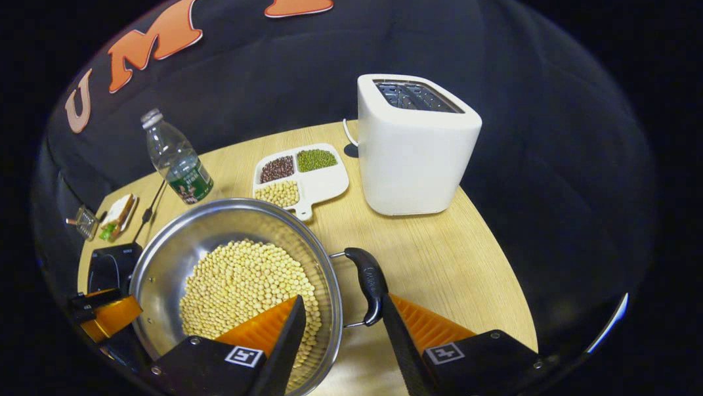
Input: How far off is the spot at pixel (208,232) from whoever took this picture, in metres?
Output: ~0.217 m
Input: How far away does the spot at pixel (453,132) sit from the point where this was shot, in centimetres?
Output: ~17.2 cm
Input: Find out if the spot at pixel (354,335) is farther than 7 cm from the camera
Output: yes
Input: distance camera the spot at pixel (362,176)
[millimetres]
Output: ~300 mm
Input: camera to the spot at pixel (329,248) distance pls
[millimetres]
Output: ~245 mm
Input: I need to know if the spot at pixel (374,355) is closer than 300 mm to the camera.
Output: yes
